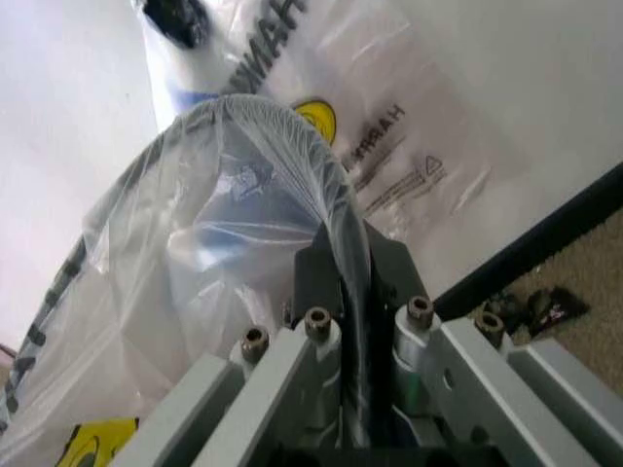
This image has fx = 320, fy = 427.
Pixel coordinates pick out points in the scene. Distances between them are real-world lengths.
Q: How far is it from the point at <341, 113> over to the point at <128, 269>?
A: Roughly 25.0 centimetres.
Q: How far does the point at <519, 400> sit from the point at <571, 25>?
A: Approximately 39.4 centimetres.
Q: What depth does the camera see the point at <584, 56> at?
A: Around 33.4 centimetres.
Q: With the point at <519, 400> as zero, what's the depth of the point at <341, 113>?
A: About 29.2 centimetres.
Q: From the camera, how far is the point at <595, 140>?
A: 37.5 centimetres from the camera.
Q: How far off is the point at <128, 269> from whoever took this picture?
A: Maybe 18.6 centimetres.
